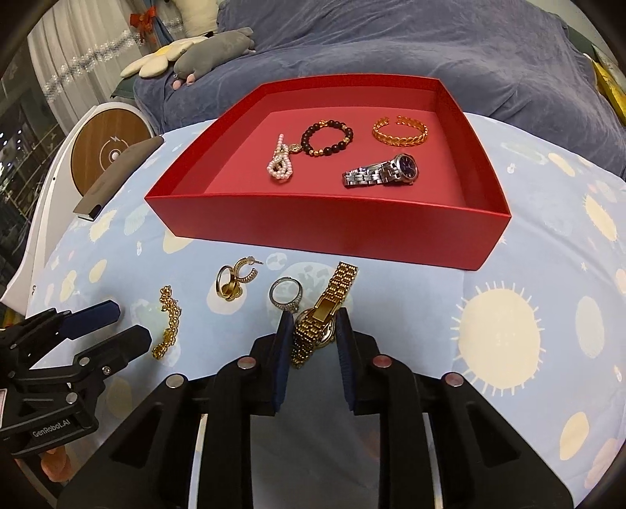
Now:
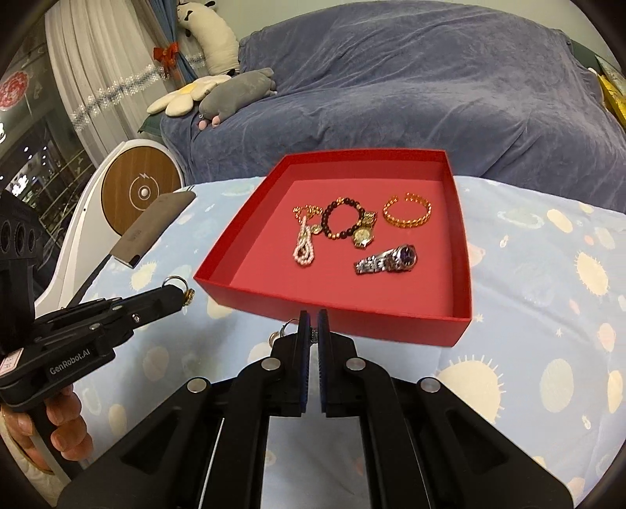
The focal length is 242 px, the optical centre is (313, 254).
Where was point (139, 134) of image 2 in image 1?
[111, 99]
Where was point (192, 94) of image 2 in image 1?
[167, 55]
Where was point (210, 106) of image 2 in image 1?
[185, 64]
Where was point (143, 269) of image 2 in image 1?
[103, 218]
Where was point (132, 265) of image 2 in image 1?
[93, 218]
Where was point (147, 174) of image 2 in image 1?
[118, 137]
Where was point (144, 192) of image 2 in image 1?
[114, 155]
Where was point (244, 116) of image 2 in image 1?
[220, 72]
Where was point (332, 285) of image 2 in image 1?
hidden
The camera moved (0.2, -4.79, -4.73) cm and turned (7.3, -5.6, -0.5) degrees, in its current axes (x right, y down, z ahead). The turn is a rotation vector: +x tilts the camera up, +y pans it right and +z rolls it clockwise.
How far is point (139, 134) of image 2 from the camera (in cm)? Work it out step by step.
Same point in image 1: (111, 99)
Lens distortion: too large to triangulate
Depth ≈ 103.7 cm
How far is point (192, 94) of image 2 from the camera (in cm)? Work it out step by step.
Same point in image 1: (167, 55)
Lens distortion: too large to triangulate
Depth ≈ 93.5 cm
